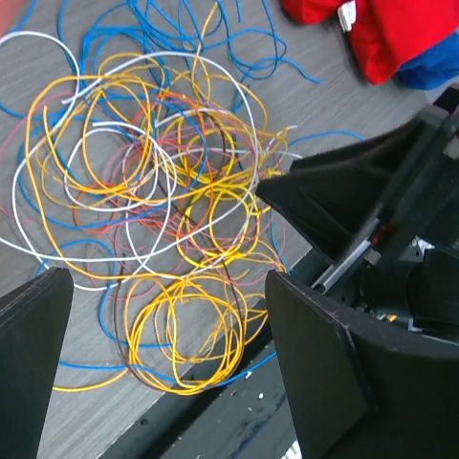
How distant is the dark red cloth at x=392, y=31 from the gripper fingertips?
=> 42.1cm
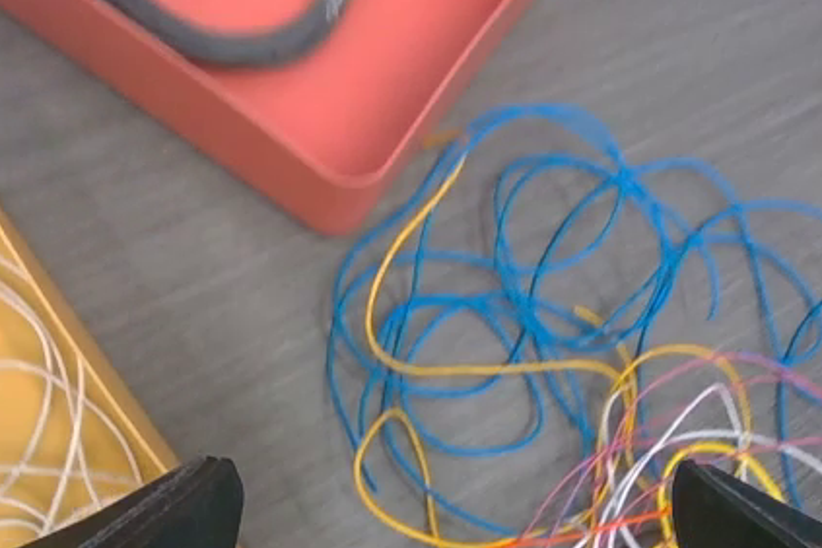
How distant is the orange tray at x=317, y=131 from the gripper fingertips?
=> 20.6cm
